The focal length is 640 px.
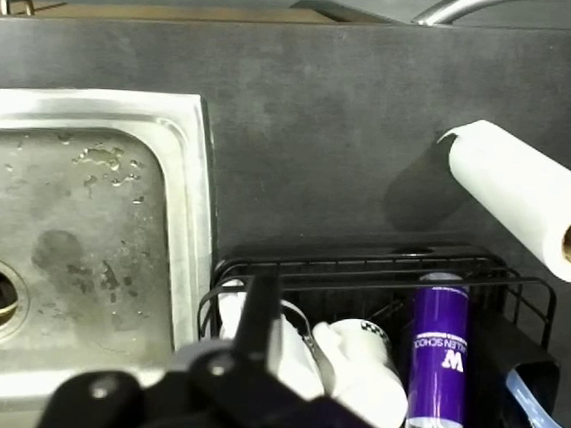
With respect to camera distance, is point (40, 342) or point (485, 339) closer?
point (485, 339)

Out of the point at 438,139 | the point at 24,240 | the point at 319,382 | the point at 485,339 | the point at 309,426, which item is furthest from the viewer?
the point at 24,240

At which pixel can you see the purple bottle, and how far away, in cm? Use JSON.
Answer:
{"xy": [439, 362], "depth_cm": 51.9}

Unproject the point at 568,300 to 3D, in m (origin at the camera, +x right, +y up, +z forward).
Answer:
(0.312, -0.095, 0.679)

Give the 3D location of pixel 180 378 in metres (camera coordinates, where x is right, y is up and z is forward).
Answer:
(-0.019, -0.029, 0.115)

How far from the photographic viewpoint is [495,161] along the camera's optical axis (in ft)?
1.70

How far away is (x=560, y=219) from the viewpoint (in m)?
0.42

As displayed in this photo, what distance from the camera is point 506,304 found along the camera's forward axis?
61.9cm

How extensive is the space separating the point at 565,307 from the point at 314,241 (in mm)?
297

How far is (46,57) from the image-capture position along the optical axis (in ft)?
1.81

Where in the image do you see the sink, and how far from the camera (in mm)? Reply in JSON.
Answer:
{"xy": [192, 213], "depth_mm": 600}

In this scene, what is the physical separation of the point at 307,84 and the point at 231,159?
9.6cm

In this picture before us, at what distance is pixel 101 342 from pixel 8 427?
13.5 centimetres

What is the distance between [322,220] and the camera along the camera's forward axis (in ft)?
2.02

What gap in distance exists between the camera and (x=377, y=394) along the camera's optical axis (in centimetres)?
51.6

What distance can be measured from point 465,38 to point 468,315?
249 mm

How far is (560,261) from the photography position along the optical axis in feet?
1.42

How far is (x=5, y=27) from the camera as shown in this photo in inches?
21.33

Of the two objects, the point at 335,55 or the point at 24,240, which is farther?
the point at 24,240
